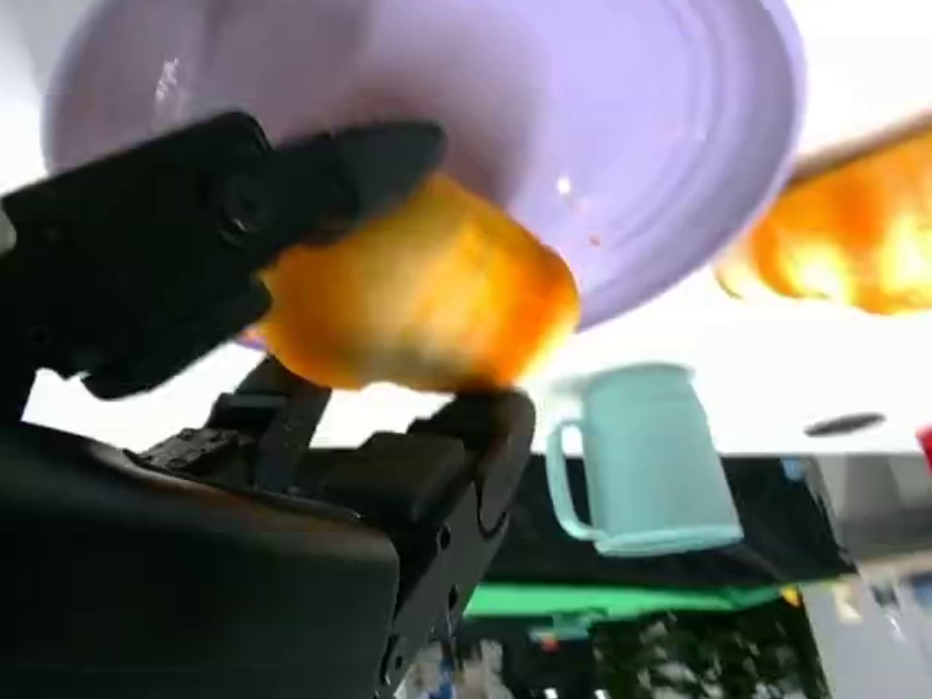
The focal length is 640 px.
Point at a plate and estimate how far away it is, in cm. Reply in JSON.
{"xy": [625, 115], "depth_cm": 17.8}
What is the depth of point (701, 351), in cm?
35.4
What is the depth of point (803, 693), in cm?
352.9
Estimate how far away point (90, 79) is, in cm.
15.5
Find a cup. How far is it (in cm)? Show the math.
Position in the image: (658, 489)
Edges: (548, 487), (712, 446)
Size in the image = √((712 − 548)² + (487 − 446)²) = 169 px
Actual size ≈ 9.2 cm
Depth = focal length × actual size / size in the image = 640 × 9.2 / 169 = 34.8 cm
